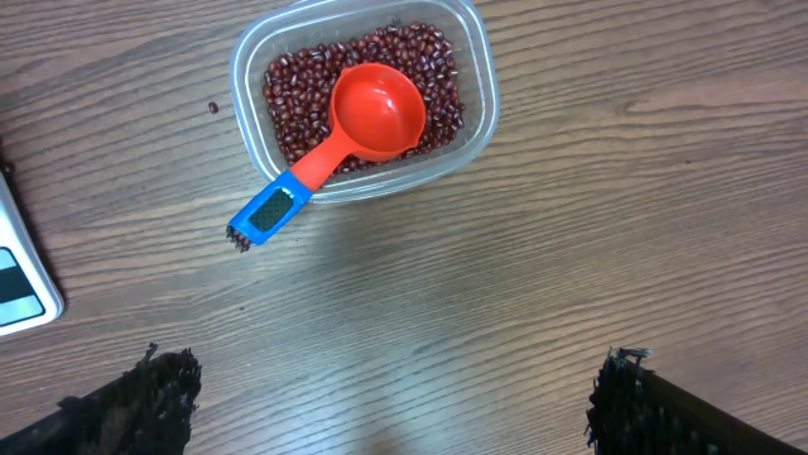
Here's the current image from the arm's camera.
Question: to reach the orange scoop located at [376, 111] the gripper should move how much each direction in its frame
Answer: Left 1.7 cm, up 2.7 cm, forward 20.8 cm.

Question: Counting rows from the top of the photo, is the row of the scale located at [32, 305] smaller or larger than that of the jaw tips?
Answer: Smaller.

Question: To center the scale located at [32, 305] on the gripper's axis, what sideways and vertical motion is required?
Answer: Left 26.9 cm, down 10.4 cm.

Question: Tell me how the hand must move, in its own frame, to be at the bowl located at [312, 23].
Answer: Left 5.5 cm, up 8.0 cm, forward 20.2 cm.

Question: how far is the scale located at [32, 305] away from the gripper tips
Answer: Roughly 33.6 cm.

